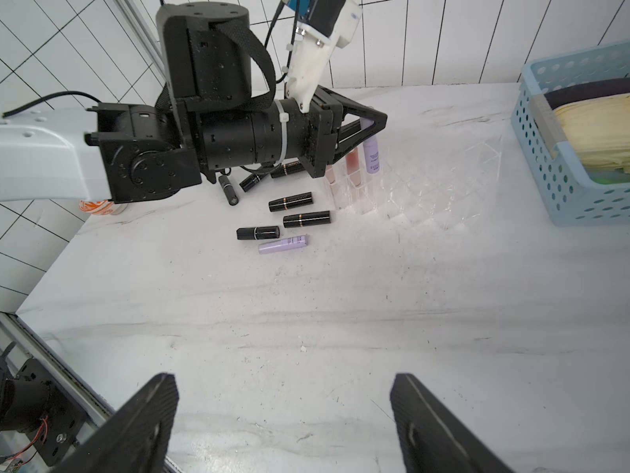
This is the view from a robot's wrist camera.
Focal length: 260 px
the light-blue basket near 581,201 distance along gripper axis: 211 mm
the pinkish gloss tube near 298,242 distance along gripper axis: 315 mm
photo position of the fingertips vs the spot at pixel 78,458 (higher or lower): higher
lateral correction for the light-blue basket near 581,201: right
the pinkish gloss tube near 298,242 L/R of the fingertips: right
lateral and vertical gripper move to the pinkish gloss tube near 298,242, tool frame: 21 mm right, then 110 mm down
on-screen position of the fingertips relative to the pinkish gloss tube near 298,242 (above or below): below
